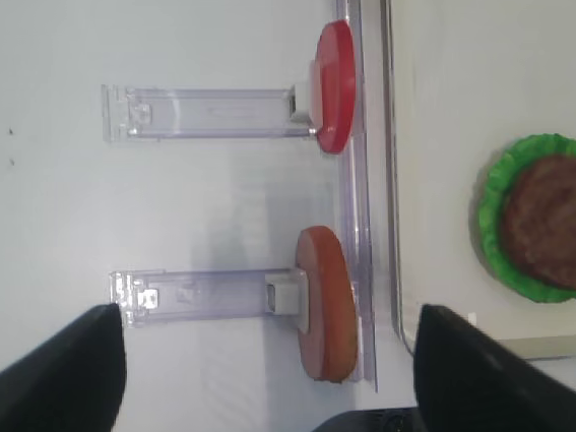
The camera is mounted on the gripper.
required lateral move for the patty near <546, 214>: right
depth at the patty near <546, 214>: 34.1 cm
